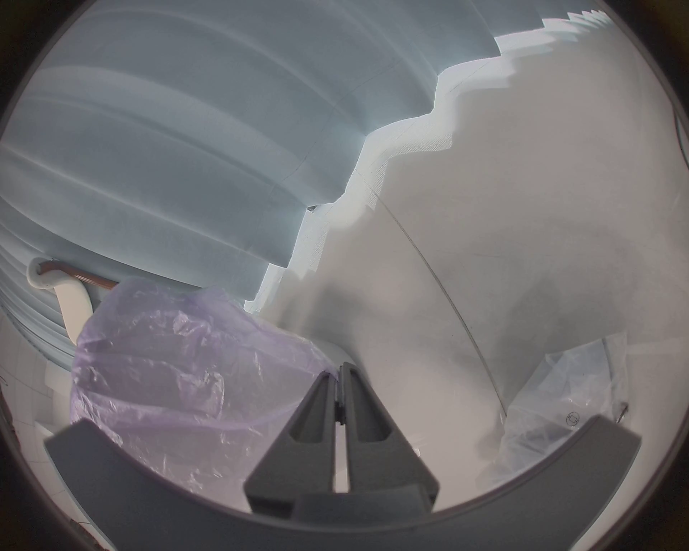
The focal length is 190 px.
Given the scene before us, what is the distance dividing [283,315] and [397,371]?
29.4 centimetres

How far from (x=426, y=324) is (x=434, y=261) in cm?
6.8

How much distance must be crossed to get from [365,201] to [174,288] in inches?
22.55

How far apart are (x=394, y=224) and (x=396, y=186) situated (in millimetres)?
72

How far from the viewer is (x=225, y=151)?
23.8cm

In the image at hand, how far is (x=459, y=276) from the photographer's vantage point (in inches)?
6.40

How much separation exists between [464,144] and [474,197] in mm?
97

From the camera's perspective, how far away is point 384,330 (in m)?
0.207

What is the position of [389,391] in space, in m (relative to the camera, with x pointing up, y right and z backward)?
(-0.124, 0.049, -0.176)

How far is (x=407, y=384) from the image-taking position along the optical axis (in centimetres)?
16.5

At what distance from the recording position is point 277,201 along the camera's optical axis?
352 millimetres

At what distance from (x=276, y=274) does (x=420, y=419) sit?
0.473m

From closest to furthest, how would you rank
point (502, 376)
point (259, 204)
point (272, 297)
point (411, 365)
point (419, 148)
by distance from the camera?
point (502, 376), point (411, 365), point (419, 148), point (259, 204), point (272, 297)

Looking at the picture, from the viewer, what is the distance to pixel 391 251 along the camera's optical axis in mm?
235

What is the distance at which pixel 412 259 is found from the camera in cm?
20.9

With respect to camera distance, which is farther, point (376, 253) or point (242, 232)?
point (242, 232)

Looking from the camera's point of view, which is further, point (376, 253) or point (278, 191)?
point (278, 191)

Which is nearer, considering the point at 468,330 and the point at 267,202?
the point at 468,330

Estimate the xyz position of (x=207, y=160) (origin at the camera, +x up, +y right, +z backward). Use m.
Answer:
(0.206, -0.245, -0.253)

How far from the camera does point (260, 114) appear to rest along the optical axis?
185 mm

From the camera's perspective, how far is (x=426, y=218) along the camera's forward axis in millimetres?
210

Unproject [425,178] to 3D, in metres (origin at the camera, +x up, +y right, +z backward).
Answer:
(0.134, 0.114, -0.227)

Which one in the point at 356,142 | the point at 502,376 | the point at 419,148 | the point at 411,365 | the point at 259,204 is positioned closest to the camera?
the point at 502,376
